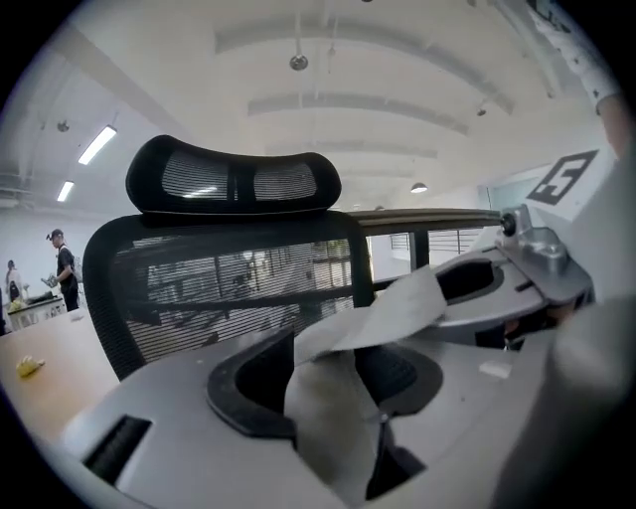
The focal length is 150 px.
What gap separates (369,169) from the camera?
4.764 metres

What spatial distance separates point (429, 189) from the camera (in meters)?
4.545

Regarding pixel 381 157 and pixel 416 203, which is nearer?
pixel 381 157

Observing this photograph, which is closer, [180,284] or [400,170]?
[180,284]

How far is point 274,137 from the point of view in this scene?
3.045 m

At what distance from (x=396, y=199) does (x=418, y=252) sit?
6653mm

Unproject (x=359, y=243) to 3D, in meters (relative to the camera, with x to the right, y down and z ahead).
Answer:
(0.098, -0.026, 0.362)

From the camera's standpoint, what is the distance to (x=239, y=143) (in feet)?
7.005

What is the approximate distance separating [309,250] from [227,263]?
155 millimetres

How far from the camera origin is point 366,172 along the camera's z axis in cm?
494.2

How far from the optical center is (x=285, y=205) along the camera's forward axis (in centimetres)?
26.6

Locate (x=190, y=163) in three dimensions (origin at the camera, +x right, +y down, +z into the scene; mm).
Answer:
(-207, -145, 175)

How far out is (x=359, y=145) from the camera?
360.4 cm

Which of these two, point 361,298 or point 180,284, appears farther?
point 361,298

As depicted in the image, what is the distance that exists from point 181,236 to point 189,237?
0.46 inches

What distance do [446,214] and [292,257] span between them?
52.1 centimetres

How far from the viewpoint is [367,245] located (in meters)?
0.368

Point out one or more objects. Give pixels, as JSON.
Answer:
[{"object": "strap", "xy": [397, 309]}]
